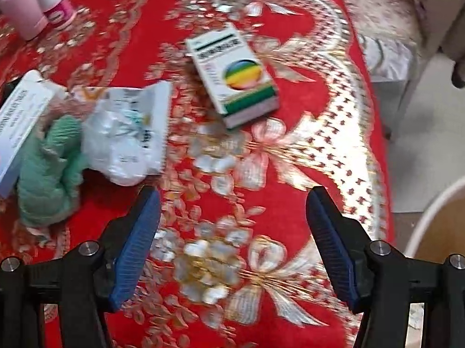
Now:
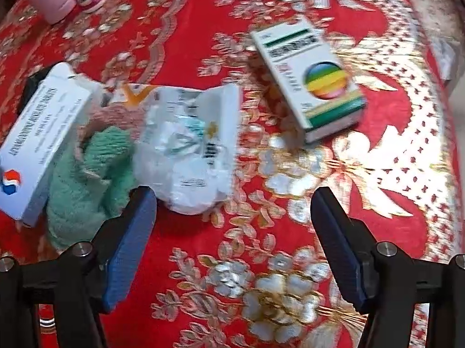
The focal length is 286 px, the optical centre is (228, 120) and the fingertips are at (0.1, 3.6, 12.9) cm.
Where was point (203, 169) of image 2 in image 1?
[137, 148]
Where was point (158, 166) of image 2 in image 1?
[102, 146]
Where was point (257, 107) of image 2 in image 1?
[190, 102]
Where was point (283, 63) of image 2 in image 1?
[208, 63]
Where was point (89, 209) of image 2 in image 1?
[51, 184]
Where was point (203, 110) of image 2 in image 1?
[142, 104]
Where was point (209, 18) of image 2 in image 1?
[157, 31]
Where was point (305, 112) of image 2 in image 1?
[222, 101]
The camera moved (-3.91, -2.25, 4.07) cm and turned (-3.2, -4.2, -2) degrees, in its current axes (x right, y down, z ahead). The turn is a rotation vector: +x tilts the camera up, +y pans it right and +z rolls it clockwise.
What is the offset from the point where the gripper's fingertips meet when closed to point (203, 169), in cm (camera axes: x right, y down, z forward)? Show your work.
Match in image 1: (137, 148)
Lens distortion: too large to triangulate
Depth ≈ 17.4 cm
Right of the camera = (x − centre x) × depth ÷ focal length = (203 − 228) × 17.4 ÷ 286 = -1.5 cm
Down from the camera = (y − centre y) × depth ÷ focal length = (169 − 120) × 17.4 ÷ 286 = 3.0 cm
From the fingertips = (right, down, depth) − fingertips = (-1.5, 3.0, 17.4) − (0.1, 3.6, 12.9) = (-1.6, -0.6, 4.5) cm
Between the fingers? no
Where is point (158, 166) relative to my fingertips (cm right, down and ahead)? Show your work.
Match in image 1: (102, 146)
Lens distortion: significant, but it mostly cancels in the depth
Corrected for the turn = (102, 146) rotated by (3.2, 4.2, 2) degrees = (126, 126)
Disparity in y = 126 − 166 = -40 px
Pixels from centre = 126 − 120 = 6 px
Depth = (focal length × move down − pixels from centre × move ahead) ÷ disparity = (286 × (-2.25) − 6 × 4.07) ÷ (-40) = (-643.5 − 24.42) ÷ (-40) = -667.92 ÷ (-40) = 16.7 cm
Right of the camera ≈ -4.2 cm
Down from the camera ≈ 2.8 cm
From the fingertips = (right, down, depth) − fingertips = (-4.2, 2.8, 16.7) − (0.1, 3.6, 12.9) = (-4.3, -0.8, 3.8) cm
Between the fingers? no
